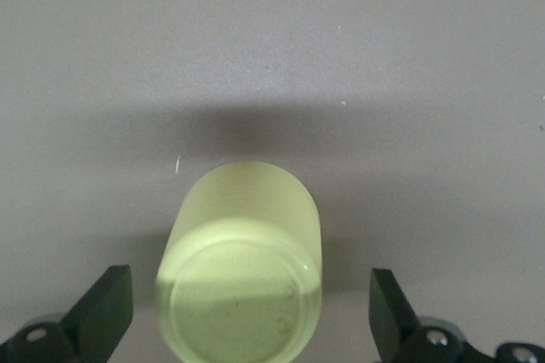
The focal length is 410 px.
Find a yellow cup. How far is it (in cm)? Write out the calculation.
Location: (238, 285)
Endpoints: (158, 271), (321, 271)
Size in pixels = 321 - 158 = 163 px
Physical size ≈ 5.4 cm
Distance = focal length * physical size / size in pixels = 410 * 5.4 / 163 = 13.6 cm
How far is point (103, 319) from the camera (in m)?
0.126
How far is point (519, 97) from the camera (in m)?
0.218
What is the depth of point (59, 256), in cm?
21.1
